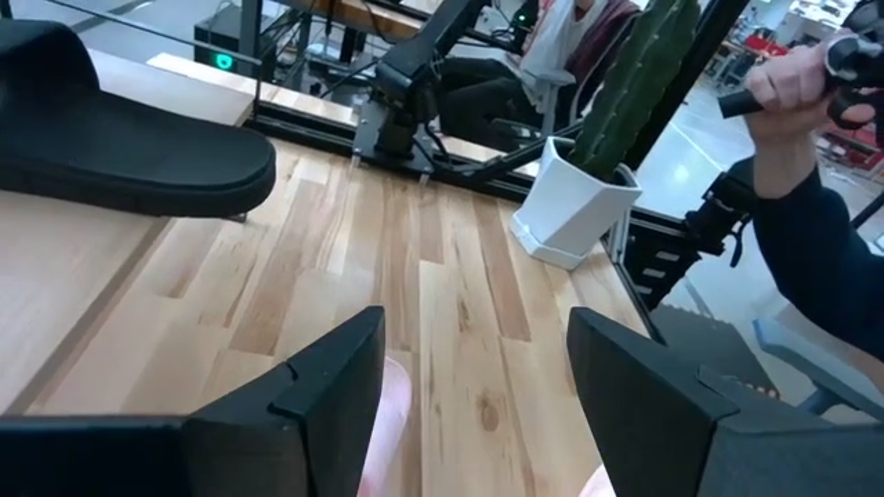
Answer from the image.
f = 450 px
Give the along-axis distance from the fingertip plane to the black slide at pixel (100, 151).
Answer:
157 millimetres.
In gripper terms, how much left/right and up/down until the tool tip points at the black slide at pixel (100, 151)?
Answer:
Left by 205 millimetres, up by 24 millimetres.
